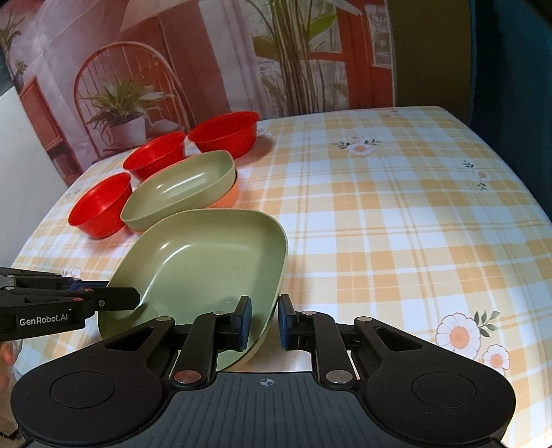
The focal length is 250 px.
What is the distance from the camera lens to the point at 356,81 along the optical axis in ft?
1.514

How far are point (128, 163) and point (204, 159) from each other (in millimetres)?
155

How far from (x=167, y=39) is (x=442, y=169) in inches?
24.89

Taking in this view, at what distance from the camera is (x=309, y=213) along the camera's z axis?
10.48 inches

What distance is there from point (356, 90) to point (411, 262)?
458 mm

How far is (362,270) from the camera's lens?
203mm

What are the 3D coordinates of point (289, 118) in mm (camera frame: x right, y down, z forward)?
(51, -244, 475)

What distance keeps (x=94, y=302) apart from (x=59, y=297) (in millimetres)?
33

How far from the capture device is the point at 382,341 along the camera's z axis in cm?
6.9

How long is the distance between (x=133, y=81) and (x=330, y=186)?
0.622 metres

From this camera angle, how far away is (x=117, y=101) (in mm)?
586

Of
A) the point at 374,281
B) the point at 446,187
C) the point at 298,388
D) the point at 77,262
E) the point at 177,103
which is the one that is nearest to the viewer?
the point at 298,388

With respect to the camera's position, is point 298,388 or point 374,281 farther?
point 374,281

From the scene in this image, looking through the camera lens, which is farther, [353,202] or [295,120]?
[295,120]

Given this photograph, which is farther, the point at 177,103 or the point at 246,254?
the point at 177,103

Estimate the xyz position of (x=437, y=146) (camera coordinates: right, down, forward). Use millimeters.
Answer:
(261, -142, 305)

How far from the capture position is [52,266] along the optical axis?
32.2 cm

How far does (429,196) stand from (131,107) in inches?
29.44

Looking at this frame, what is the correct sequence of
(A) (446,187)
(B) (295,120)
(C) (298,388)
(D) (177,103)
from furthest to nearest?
1. (D) (177,103)
2. (B) (295,120)
3. (A) (446,187)
4. (C) (298,388)

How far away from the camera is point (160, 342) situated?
71mm

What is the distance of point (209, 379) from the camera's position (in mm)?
56

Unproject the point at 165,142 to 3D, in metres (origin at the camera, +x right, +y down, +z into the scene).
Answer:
(-0.180, -0.180, 0.426)

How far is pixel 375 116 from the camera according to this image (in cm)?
41.1
